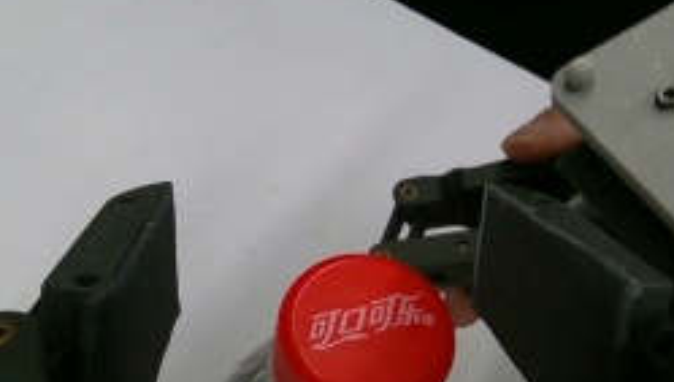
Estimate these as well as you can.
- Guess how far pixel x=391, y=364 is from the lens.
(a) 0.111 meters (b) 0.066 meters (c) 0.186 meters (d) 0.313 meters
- a
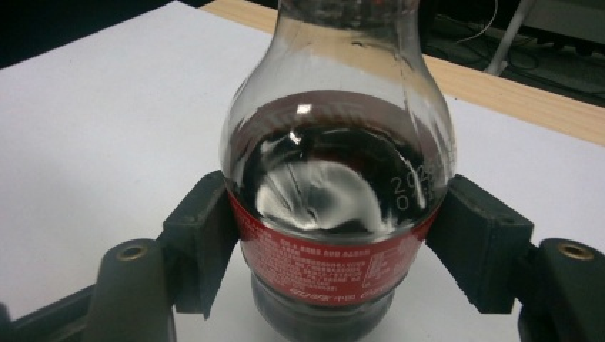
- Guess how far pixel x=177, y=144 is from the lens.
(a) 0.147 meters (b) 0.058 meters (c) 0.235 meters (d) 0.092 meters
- c
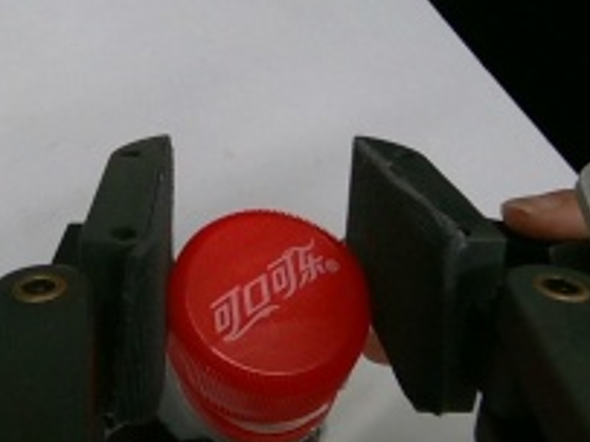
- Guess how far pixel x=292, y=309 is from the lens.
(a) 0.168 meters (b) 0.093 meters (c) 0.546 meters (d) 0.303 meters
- b
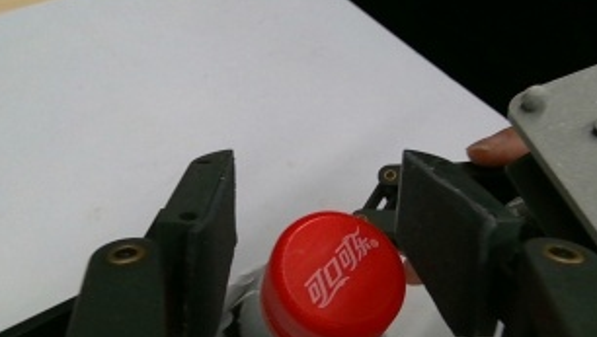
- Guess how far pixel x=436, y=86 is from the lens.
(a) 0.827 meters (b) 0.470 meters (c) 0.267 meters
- b
